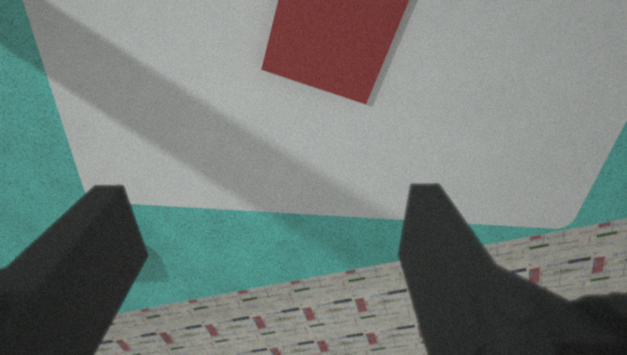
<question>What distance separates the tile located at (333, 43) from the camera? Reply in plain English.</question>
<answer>The distance from the camera to the tile located at (333, 43) is 305 mm.</answer>
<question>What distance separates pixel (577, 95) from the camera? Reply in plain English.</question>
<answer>The distance from the camera to pixel (577, 95) is 328 mm.</answer>
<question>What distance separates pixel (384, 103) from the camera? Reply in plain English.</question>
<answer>The distance from the camera to pixel (384, 103) is 338 mm.</answer>
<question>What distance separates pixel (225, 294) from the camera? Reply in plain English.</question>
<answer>The distance from the camera to pixel (225, 294) is 1743 mm.</answer>
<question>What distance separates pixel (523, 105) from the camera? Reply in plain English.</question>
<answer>The distance from the camera to pixel (523, 105) is 335 mm.</answer>
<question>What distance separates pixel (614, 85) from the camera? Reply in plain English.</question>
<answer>The distance from the camera to pixel (614, 85) is 323 mm.</answer>
